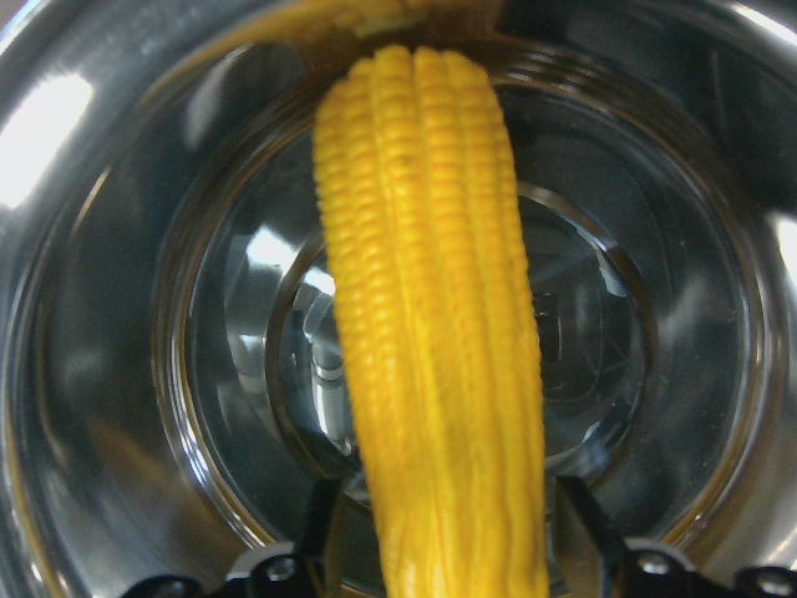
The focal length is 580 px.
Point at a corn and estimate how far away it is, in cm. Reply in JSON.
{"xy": [414, 152], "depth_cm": 13.9}
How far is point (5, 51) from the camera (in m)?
0.10
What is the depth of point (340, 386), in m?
0.21
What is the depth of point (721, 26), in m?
0.12
